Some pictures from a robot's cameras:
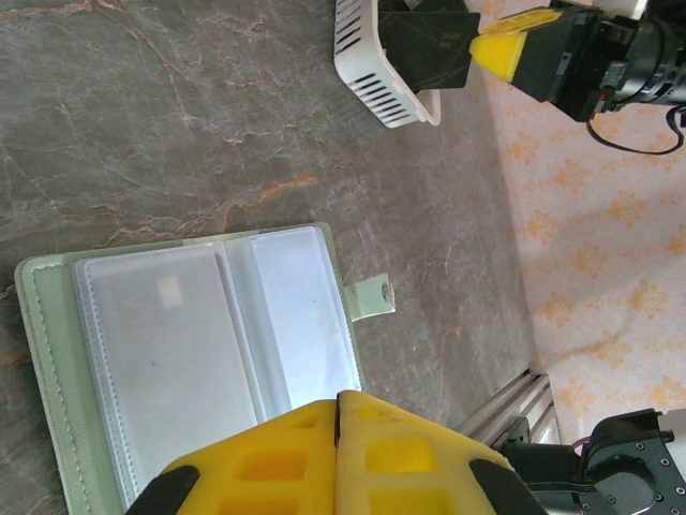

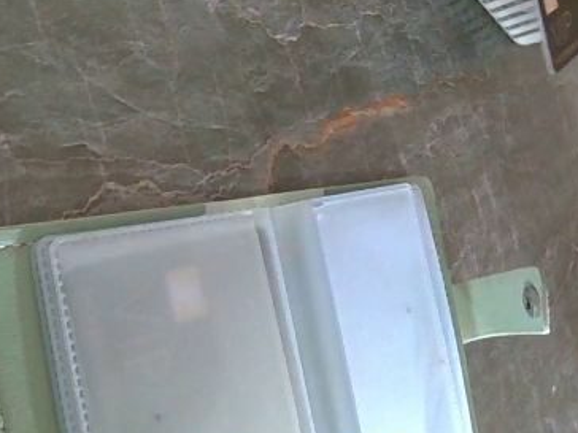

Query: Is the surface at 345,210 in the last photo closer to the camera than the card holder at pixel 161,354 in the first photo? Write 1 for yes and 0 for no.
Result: 0
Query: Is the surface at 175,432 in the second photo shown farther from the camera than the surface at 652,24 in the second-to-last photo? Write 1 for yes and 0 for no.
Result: 0
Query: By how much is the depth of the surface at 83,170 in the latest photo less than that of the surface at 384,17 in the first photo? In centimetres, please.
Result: 15.8 cm
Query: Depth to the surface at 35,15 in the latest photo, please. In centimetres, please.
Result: 12.9 cm
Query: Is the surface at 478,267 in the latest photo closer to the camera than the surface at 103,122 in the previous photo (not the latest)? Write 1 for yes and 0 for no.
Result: 0
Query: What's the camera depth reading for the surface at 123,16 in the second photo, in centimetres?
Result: 14.4 cm
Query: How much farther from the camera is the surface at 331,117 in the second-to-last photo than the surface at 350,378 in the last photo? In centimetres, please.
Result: 12.3 cm
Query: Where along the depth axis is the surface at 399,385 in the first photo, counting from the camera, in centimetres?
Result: 29.2 cm
